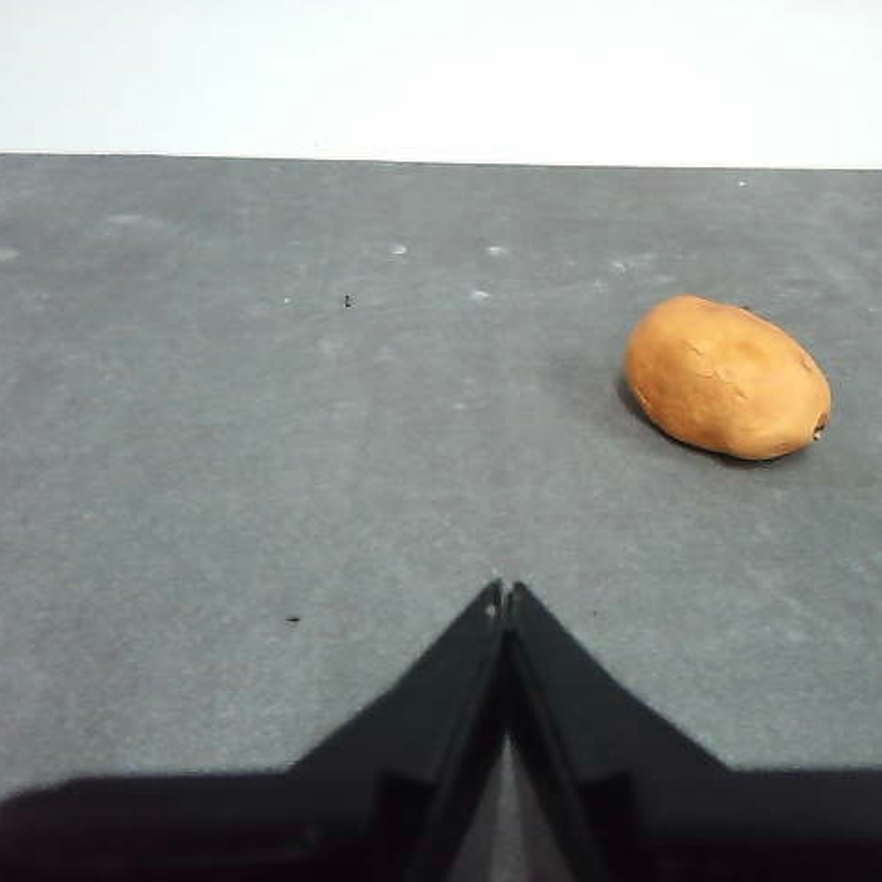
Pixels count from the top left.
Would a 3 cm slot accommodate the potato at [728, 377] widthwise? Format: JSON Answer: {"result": false}
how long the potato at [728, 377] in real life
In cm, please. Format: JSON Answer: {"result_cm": 8.9}
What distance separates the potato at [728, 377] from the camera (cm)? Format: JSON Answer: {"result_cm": 33.7}
